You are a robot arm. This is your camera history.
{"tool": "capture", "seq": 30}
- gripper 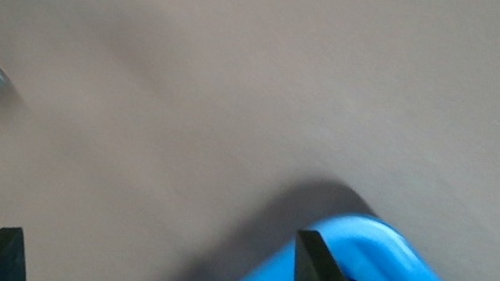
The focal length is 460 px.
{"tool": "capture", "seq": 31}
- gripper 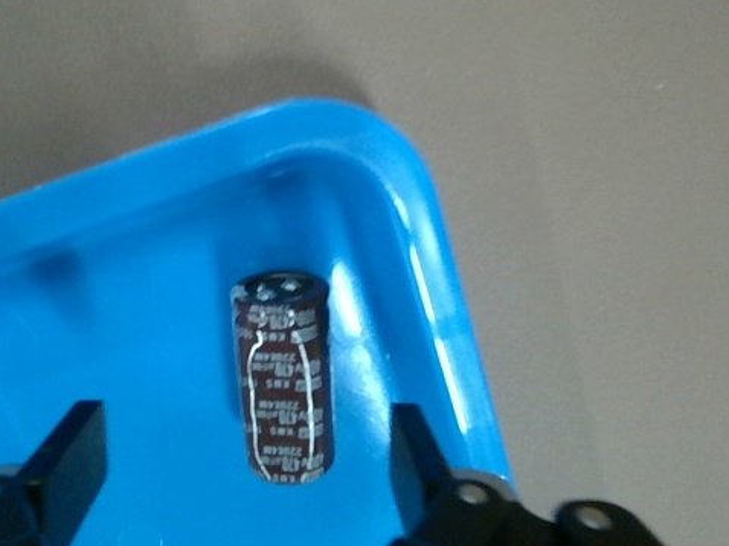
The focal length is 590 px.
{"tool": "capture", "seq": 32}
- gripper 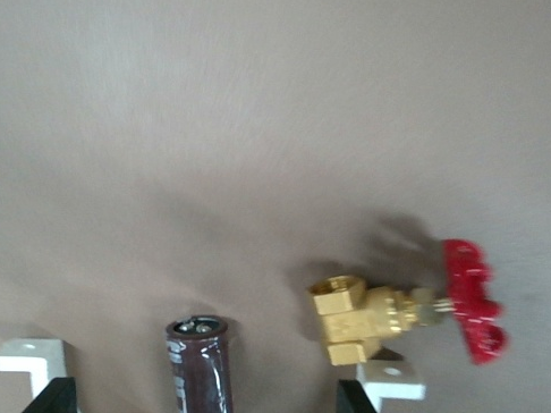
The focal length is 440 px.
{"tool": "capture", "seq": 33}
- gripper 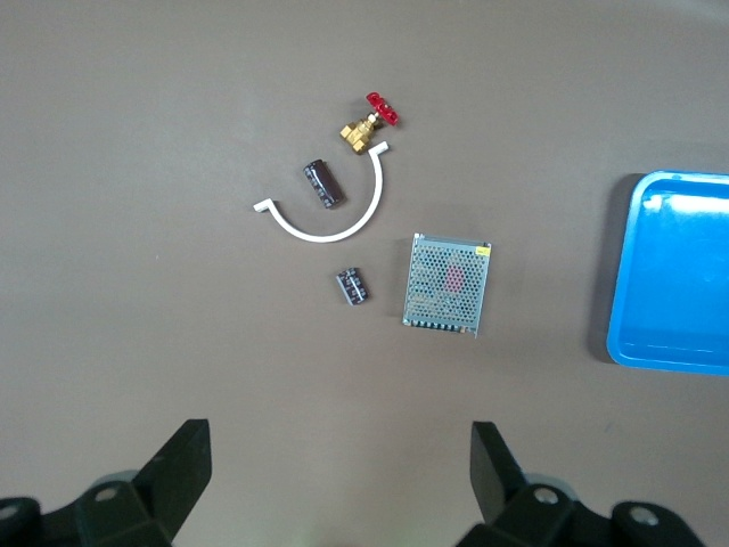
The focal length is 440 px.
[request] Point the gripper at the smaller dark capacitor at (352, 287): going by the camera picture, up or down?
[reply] Up
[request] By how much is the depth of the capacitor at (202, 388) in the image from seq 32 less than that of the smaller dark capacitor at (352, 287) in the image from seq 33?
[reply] 41.4 cm
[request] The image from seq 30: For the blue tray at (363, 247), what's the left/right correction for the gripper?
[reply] 11.4 cm right
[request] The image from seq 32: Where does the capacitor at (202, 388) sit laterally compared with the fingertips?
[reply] 0.4 cm left
